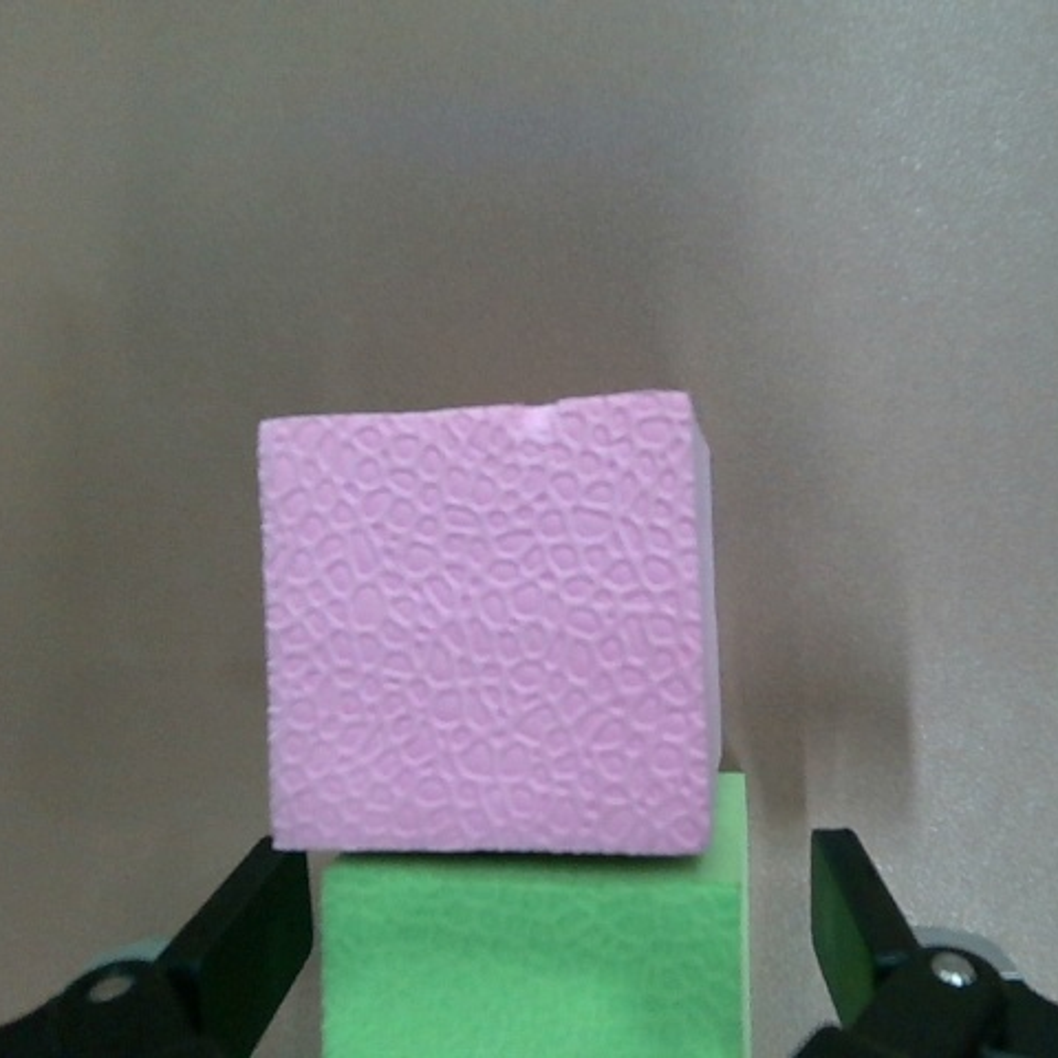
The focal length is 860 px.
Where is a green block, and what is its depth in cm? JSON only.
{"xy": [463, 957], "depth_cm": 11.7}
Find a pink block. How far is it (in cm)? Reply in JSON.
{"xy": [492, 596], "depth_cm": 11.2}
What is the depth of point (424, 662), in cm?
11.3
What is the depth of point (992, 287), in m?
0.17
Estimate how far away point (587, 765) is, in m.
0.11
